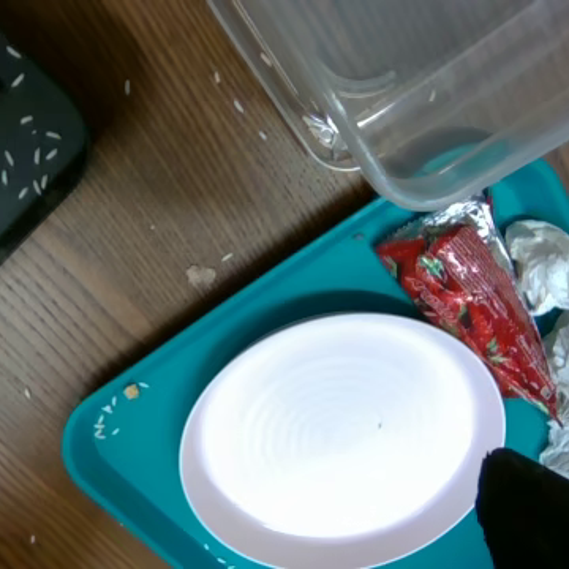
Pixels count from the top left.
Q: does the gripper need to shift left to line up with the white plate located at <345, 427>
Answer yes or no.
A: no
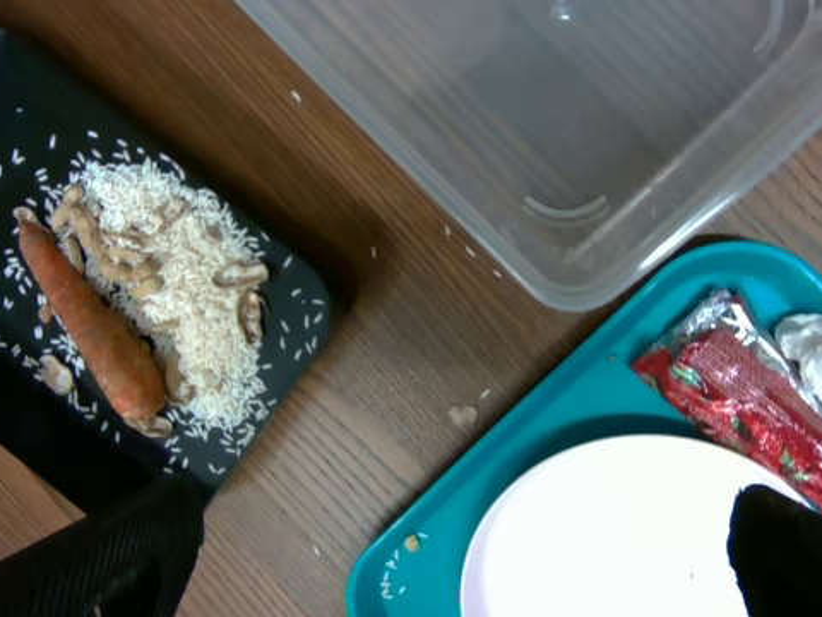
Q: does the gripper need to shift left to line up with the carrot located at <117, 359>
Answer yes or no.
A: yes
